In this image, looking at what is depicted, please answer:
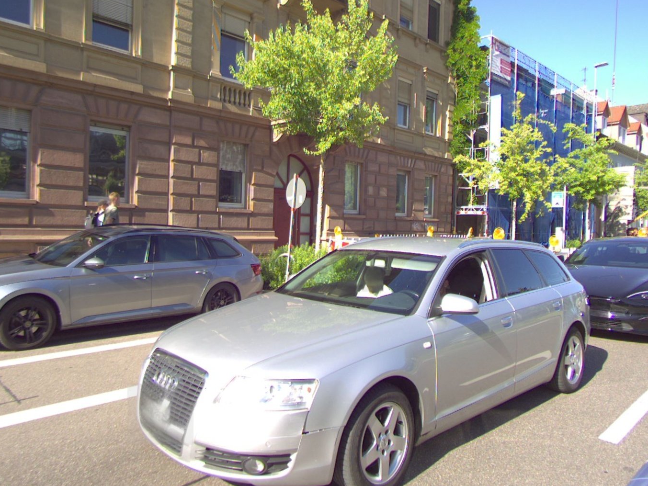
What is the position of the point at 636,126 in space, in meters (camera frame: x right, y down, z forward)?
(30.10, -10.89, 48.51)

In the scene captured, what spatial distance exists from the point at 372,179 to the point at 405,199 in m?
3.03

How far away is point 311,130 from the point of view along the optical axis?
1054 cm

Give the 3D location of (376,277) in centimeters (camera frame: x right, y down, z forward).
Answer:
(50, 32, 461)

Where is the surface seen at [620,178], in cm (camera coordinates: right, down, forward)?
(1472, -312, 2508)

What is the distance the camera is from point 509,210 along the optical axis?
23.4 m

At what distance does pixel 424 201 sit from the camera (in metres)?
21.0

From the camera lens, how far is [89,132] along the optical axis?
10.8 metres

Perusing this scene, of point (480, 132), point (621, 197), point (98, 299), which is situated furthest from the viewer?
point (621, 197)

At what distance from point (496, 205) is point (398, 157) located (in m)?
5.93

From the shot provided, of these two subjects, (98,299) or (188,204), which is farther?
(188,204)

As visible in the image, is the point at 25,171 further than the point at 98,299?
Yes

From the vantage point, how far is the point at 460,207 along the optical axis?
75.6 ft

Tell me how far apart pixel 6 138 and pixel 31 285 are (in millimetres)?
5981

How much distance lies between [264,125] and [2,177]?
7289 mm

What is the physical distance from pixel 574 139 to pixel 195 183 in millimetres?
24951

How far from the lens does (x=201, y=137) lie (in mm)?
12797

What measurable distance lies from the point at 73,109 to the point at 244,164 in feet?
16.8

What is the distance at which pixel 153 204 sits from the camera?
39.4 ft

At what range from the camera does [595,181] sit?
2592cm

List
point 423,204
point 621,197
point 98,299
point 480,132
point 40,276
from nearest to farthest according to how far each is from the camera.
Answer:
point 40,276, point 98,299, point 423,204, point 480,132, point 621,197

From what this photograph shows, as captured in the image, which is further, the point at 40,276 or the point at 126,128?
the point at 126,128

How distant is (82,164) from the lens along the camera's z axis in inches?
419
